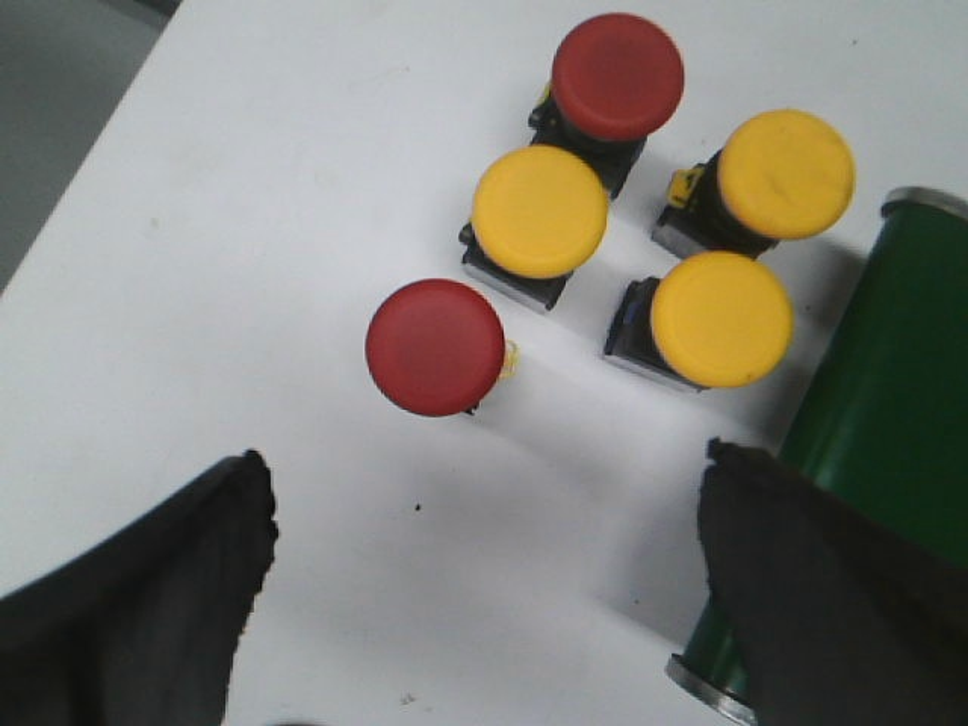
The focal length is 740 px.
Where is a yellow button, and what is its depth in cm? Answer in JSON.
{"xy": [539, 215], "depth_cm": 20.6}
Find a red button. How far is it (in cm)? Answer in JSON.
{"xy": [434, 339], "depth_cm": 20.1}
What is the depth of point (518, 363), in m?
0.277
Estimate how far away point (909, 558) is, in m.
0.080
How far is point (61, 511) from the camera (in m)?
0.266
